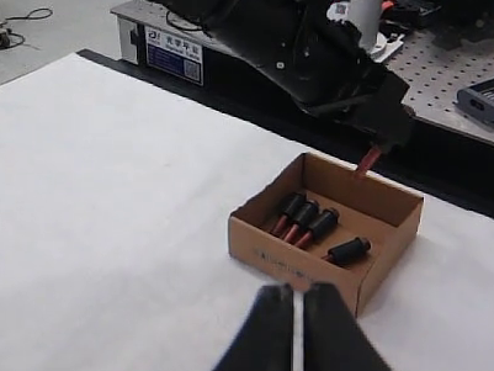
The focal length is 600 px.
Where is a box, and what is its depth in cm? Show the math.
Position in the image: (380, 212)
Endpoints: (253, 198), (397, 259)
Size in the image = √((397 − 253)² + (259 − 198)²) = 156 px
Actual size ≈ 15.8 cm
Depth = focal length × actual size ÷ size in the image = 600 × 15.8 ÷ 156 = 60.8 cm
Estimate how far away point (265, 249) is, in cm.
57.9
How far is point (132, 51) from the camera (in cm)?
100.9
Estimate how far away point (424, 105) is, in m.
0.773
